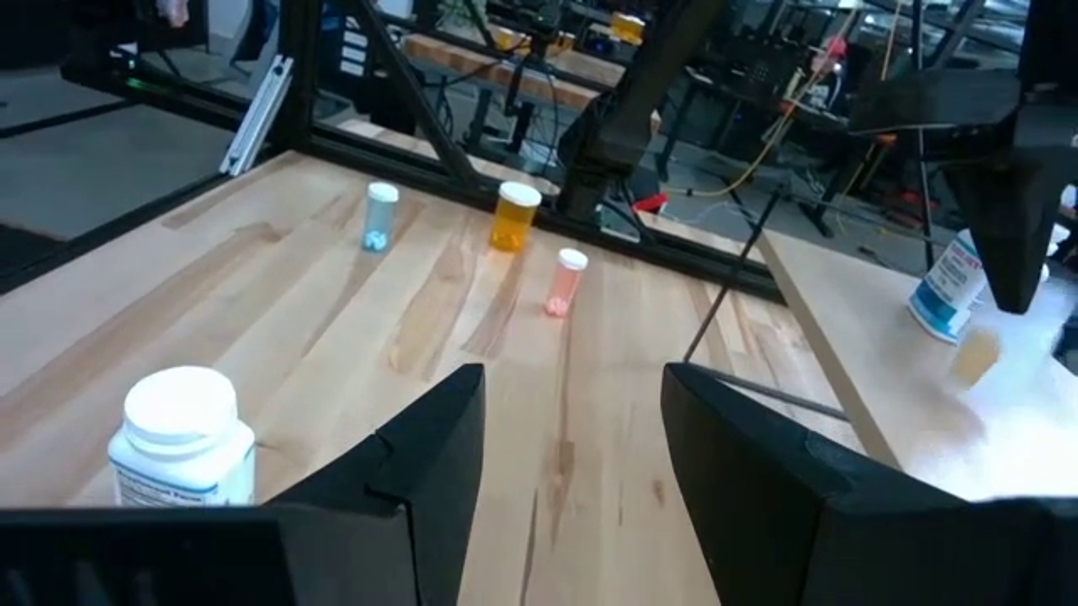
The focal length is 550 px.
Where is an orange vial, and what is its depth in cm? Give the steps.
Position in the image: (517, 196)
Edge pixels: (506, 249), (523, 184)
Apparent size = sqrt((523 - 506)^2 + (249 - 184)^2) = 67 px
Physical size ≈ 7.3 cm
Distance from the camera = focal length * physical size / apparent size = 550 * 7.3 / 67 = 59.9 cm
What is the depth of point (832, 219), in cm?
357.9
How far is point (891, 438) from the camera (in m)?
0.232
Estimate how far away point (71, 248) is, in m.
0.410
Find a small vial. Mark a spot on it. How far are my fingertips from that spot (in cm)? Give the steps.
Where the fingertips would meet: at (588, 397), depth ≈ 10.9 cm
Small vial: at (570, 268), depth ≈ 50.1 cm
Ahead = object depth - fingertip depth = 50.1 - 10.9 = 39.2 cm
Right of the fingertips ≈ 2.1 cm
Down from the fingertips ≈ -5.0 cm
Straight-line distance = sqrt(ahead^2 + right^2 + down^2) = sqrt(39.2^2 + 2.1^2 + (-5.0)^2) = 39.6 cm
